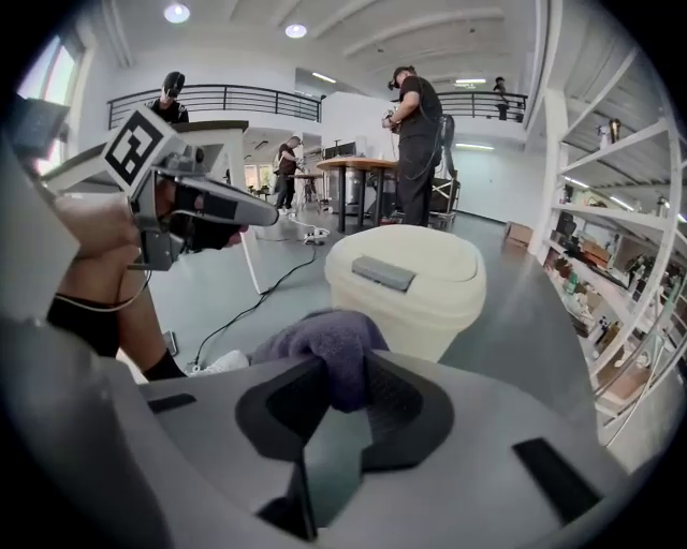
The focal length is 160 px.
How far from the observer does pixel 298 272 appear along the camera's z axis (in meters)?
0.96

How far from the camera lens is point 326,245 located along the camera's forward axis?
1414mm

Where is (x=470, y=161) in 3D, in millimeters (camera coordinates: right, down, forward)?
(3965, -3353, 3722)

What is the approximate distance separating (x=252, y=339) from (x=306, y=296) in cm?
31.0

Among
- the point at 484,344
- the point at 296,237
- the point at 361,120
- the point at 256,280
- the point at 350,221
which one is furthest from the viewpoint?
the point at 361,120

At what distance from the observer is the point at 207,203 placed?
120 millimetres

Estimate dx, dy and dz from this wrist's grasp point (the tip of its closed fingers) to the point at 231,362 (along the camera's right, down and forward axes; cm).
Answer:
(-30.3, 20.8, 25.3)

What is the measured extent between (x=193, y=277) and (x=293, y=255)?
2.430 ft

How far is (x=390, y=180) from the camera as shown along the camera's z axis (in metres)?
2.02

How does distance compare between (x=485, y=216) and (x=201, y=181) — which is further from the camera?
(x=485, y=216)

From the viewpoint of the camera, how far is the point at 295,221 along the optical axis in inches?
93.62

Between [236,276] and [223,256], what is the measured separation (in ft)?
1.53

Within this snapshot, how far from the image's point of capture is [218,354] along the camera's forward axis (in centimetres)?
43.5

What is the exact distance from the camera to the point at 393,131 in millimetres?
1138

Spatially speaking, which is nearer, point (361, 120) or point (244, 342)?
point (244, 342)

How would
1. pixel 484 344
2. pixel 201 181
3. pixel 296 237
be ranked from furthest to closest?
pixel 296 237
pixel 484 344
pixel 201 181

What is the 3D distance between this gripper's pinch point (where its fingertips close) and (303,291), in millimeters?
715

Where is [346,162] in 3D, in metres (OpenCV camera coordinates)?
(0.024, -0.923, 1.260)

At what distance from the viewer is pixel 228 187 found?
159 millimetres

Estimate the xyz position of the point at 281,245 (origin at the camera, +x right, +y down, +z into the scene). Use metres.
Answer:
(-0.559, -0.217, 1.413)

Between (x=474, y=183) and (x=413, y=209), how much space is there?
4.93m

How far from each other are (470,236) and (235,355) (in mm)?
2673

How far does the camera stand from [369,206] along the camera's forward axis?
2.37m

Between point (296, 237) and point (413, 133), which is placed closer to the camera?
point (413, 133)

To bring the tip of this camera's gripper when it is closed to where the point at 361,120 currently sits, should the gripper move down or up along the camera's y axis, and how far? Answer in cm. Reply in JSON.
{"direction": "up", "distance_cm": 396.5}

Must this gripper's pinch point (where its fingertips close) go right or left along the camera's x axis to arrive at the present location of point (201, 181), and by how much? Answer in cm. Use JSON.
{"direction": "left", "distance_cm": 13.2}

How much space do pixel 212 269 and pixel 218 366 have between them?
92.3 cm
